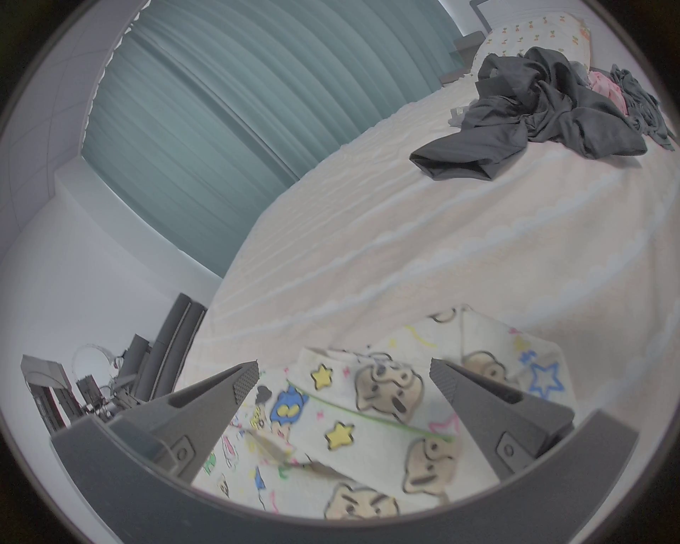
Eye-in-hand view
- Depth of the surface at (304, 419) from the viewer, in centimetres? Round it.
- 13 cm
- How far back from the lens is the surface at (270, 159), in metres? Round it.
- 1.22 m
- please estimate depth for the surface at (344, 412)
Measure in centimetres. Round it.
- 11 cm
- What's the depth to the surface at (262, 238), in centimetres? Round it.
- 71 cm
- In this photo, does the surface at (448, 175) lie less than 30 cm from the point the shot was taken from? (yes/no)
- Yes
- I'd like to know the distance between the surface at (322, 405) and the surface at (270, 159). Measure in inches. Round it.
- 61 in
